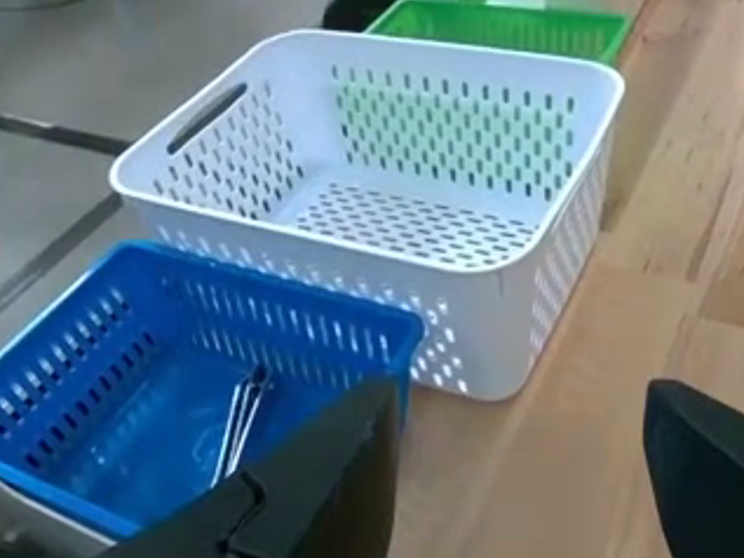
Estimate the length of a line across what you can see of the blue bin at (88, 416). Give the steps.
Real size ≈ 9.8 cm
Edges: (117, 250), (215, 453)
Size in the image = √((215 - 117)² + (453 - 250)²) = 225 px
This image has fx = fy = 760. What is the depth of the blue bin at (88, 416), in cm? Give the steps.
Depth = focal length × real size / size in the image = 760 × 9.8 / 225 = 33.1 cm
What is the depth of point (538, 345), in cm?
32.1
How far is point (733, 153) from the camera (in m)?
0.43
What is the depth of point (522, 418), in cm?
31.3
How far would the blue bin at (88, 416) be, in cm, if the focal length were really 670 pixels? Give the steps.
Depth = focal length × real size / size in the image = 670 × 9.8 / 225 = 29.2 cm
